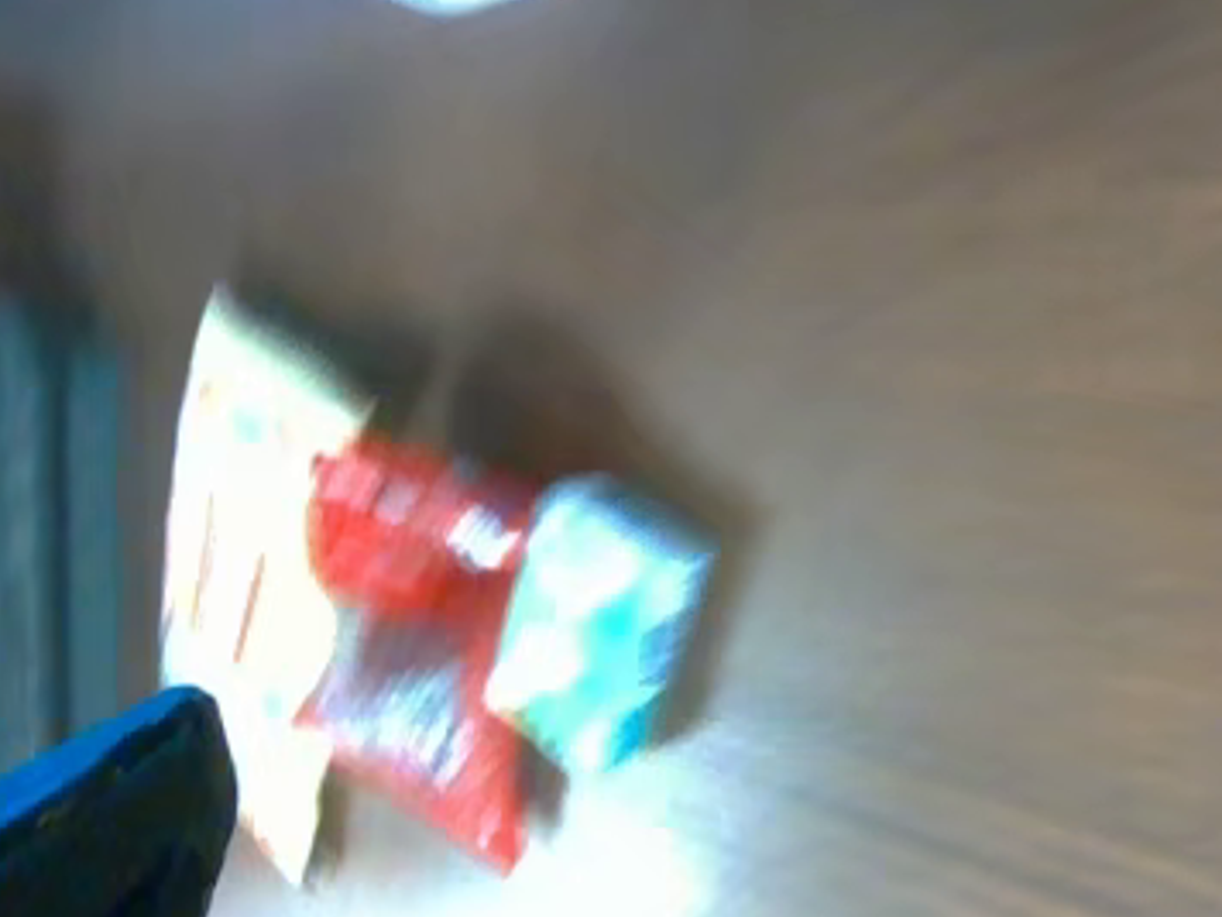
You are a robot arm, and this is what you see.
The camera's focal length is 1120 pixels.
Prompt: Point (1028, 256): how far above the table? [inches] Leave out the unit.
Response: 0.0

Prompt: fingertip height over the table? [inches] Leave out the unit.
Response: 6.9

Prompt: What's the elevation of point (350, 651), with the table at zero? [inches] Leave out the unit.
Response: 1.8

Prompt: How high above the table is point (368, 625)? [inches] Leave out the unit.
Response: 1.6

